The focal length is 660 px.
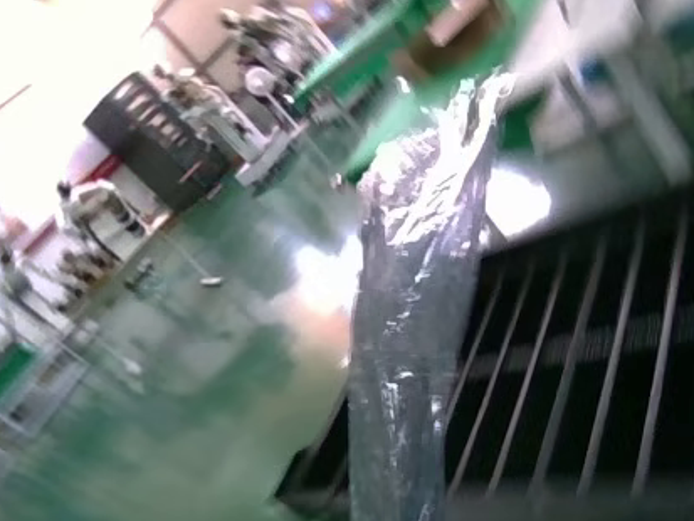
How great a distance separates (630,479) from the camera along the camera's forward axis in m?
0.440

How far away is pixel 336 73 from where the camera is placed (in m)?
4.833

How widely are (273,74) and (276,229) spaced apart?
2.283 meters

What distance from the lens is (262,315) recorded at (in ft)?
12.964

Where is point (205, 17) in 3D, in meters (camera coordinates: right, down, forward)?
(-1.659, -2.855, 8.091)

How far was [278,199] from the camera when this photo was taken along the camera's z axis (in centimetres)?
586.5

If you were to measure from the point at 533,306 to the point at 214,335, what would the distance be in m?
3.864

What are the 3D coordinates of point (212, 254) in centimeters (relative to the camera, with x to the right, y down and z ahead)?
(-119.1, -4.5, 595.9)

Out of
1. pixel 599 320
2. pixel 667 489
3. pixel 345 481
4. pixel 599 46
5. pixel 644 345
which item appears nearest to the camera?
pixel 667 489

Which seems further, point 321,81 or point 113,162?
point 113,162

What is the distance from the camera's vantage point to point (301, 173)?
5897mm

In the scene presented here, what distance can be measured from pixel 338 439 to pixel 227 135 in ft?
20.420

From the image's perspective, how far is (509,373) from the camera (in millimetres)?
568

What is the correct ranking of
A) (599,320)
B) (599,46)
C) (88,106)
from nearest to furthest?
(599,320) → (599,46) → (88,106)

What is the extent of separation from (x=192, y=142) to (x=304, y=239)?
4.099 metres

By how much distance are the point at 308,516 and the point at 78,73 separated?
333.47 inches

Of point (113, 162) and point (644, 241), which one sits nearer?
point (644, 241)

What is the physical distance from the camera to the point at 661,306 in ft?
1.713

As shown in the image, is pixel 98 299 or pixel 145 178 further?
pixel 145 178

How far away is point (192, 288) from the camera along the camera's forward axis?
221.31 inches

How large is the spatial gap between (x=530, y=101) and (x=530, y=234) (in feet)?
3.609

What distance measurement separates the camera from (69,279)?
4.706m

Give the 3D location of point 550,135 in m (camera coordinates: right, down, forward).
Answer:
(0.742, -0.455, 2.413)
